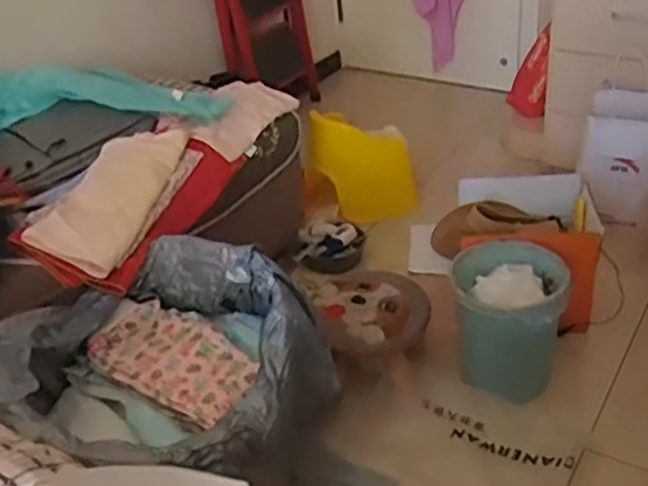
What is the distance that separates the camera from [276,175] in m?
1.86

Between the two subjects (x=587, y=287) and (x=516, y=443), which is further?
(x=587, y=287)

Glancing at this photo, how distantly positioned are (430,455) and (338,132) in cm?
100.5

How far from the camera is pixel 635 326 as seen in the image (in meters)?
1.65

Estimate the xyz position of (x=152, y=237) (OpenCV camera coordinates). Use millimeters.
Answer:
(-337, -8, 1490)

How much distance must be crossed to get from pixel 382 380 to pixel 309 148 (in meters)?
0.85

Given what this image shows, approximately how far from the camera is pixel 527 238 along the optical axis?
1.50 meters

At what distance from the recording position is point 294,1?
2753 millimetres

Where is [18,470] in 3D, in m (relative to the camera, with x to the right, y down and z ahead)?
(-0.320, 0.241, 0.795)

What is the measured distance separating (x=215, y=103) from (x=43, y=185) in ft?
1.36

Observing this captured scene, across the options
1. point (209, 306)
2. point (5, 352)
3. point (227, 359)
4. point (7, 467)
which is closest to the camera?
point (7, 467)

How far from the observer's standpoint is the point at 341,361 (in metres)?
1.47

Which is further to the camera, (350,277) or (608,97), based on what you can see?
(608,97)

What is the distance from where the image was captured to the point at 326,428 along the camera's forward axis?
140.6 centimetres

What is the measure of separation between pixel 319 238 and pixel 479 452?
2.695 ft

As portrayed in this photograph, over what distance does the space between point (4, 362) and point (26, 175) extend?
649 millimetres

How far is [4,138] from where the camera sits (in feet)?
5.51

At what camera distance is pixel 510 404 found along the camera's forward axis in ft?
4.76

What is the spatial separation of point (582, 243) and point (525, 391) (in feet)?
1.15

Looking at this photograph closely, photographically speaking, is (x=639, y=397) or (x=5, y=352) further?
(x=639, y=397)

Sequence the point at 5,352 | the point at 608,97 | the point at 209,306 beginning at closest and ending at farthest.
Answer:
1. the point at 5,352
2. the point at 209,306
3. the point at 608,97

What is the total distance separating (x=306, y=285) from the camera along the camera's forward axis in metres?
1.92

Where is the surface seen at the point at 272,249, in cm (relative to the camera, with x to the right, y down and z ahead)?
(-13.2, 1.9, 194.1)
